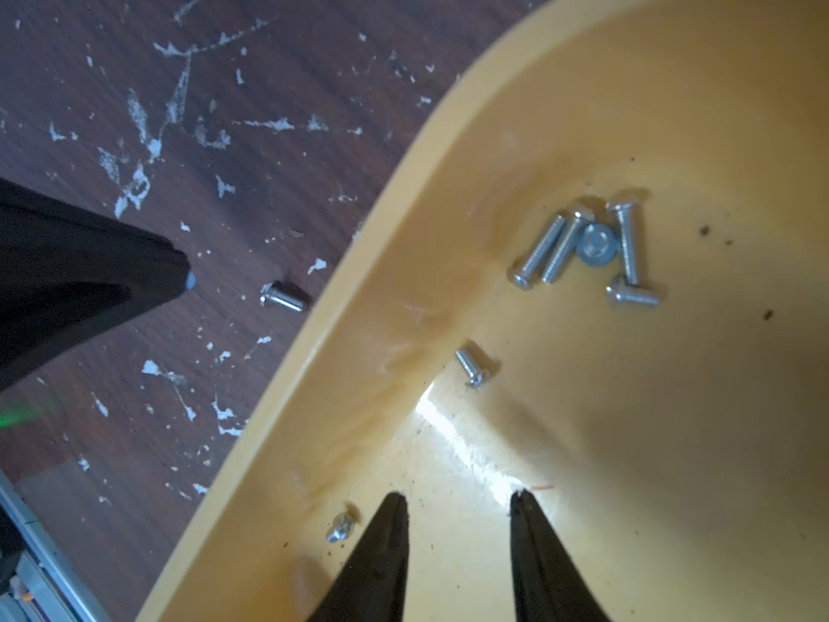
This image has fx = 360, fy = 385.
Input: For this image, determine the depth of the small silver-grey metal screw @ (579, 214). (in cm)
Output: 10.7 cm.
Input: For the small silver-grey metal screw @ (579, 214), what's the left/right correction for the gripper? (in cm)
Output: Right 3.7 cm.
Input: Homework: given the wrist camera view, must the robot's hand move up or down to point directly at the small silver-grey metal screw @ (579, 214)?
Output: Up.
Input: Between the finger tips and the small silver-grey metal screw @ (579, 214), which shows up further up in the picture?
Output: The small silver-grey metal screw @ (579, 214).
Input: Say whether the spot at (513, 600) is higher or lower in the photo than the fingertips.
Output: Lower.
